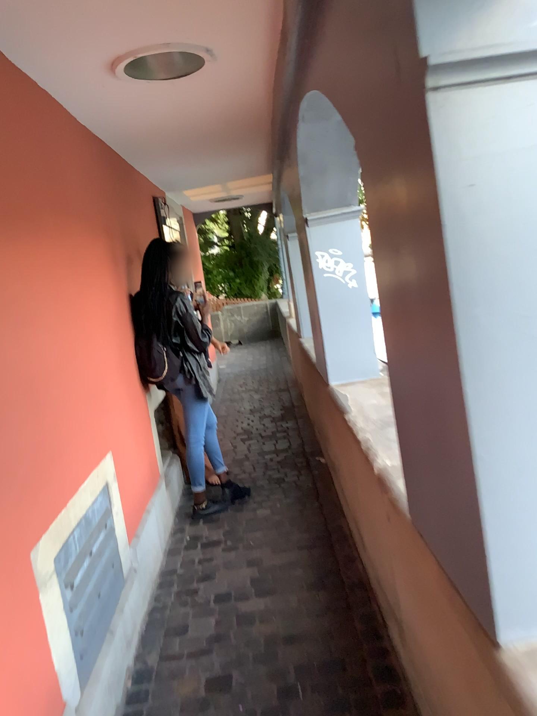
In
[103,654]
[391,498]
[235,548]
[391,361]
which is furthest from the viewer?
[235,548]

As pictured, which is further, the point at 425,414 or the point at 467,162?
the point at 425,414

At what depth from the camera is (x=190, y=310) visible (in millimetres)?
3420

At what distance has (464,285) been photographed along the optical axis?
36.2 inches

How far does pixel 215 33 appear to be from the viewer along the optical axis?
2004 millimetres

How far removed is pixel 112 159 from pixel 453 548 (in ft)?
9.43

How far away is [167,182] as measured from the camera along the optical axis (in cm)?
464

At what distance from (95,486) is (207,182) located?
3.38 meters

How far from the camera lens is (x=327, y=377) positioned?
3.43 meters

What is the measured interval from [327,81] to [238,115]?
1.40 meters

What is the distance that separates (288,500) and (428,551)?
2.26 metres

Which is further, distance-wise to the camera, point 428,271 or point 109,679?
point 109,679

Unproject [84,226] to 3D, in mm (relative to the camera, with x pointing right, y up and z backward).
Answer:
(-774, 522, -2512)

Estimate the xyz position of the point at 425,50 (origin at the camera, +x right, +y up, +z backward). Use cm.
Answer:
(23, 44, -87)

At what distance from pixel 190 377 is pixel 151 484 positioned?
2.02 feet

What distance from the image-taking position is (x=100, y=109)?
2.56 meters

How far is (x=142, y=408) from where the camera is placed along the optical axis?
321cm

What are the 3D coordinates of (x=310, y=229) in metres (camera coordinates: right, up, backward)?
(0.23, 0.64, -3.14)

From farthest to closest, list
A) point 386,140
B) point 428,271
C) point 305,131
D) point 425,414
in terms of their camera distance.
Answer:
point 305,131, point 425,414, point 386,140, point 428,271

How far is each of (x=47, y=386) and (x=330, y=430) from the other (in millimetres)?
1976

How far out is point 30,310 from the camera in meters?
1.79

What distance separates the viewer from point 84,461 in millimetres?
2098

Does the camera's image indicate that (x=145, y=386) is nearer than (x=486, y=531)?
No
